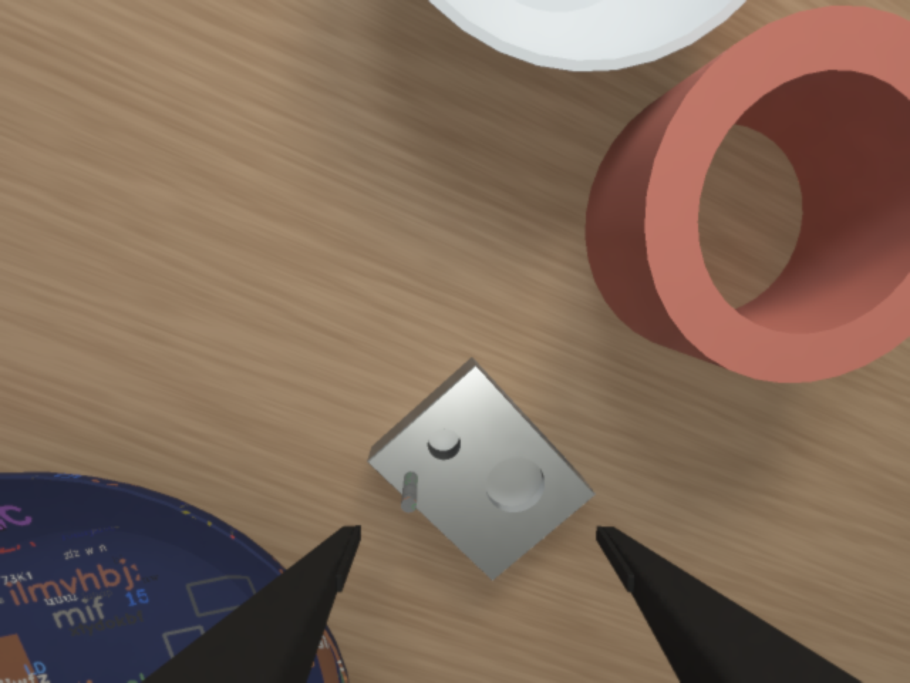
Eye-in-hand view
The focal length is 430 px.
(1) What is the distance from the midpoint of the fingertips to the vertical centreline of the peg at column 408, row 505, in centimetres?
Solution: About 2.3 centimeters
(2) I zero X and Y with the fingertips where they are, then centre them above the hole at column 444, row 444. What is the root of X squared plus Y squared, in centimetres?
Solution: About 1.4 centimeters
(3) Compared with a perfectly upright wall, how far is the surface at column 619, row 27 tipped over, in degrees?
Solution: About 48 deg
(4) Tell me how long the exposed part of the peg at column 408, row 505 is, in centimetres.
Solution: About 2.0 centimeters
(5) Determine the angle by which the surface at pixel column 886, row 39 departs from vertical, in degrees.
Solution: About 90 deg
